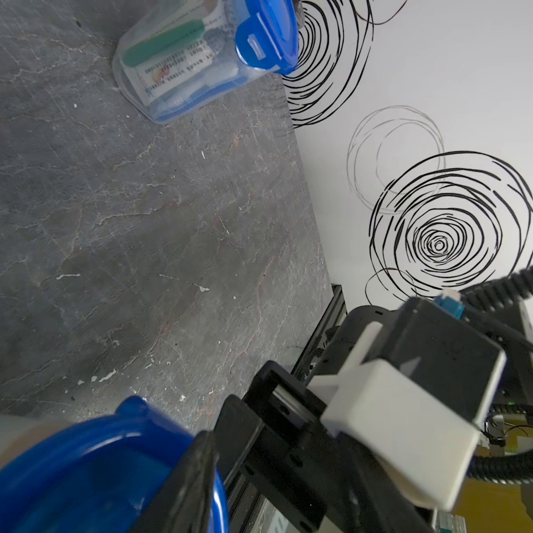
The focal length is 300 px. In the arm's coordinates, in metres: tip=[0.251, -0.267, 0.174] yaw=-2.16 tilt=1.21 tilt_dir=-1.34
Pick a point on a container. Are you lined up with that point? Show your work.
Container: pixel (199, 47)
Where the gripper would land if lowered straight down: (274, 438)
Offset right in the image ≈ 0.030 m, after correcting for the viewing angle (in raw pixels, the point is left of the landing spot)
Offset up in the image ≈ 0.236 m
Image right, in the arm's axes = (cos(yaw), sin(yaw)) = (cos(-2.16), sin(-2.16)) = (-0.556, -0.831)
Image up, in the arm's axes = (-sin(yaw), cos(yaw)) = (0.831, -0.556)
Move = offset right * image right + offset up * image up = 0.030 * (-0.556, -0.831) + 0.236 * (0.831, -0.556) = (0.179, -0.156) m
Goal = tip + move = (0.251, -0.267) + (0.179, -0.156) = (0.430, -0.423) m
Distance to move = sqrt(0.179^2 + (-0.156)^2) = 0.237 m
Lined up (within 0.02 m)? 0.237 >= 0.02, so no
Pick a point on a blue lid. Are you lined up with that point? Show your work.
Blue lid: pixel (267, 34)
Where the gripper would land if lowered straight down: (274, 438)
Offset right in the image ≈ 0.040 m, after correcting for the viewing angle (in raw pixels, the point is left of the landing spot)
Offset up in the image ≈ 0.225 m
Image right, in the arm's axes = (cos(yaw), sin(yaw)) = (cos(-2.16), sin(-2.16)) = (-0.556, -0.831)
Image up, in the arm's axes = (-sin(yaw), cos(yaw)) = (0.831, -0.556)
Move = offset right * image right + offset up * image up = 0.040 * (-0.556, -0.831) + 0.225 * (0.831, -0.556) = (0.165, -0.158) m
Goal = tip + move = (0.251, -0.267) + (0.165, -0.158) = (0.416, -0.425) m
Distance to move = sqrt(0.165^2 + (-0.158)^2) = 0.228 m
Lined up (within 0.02 m)? 0.228 >= 0.02, so no
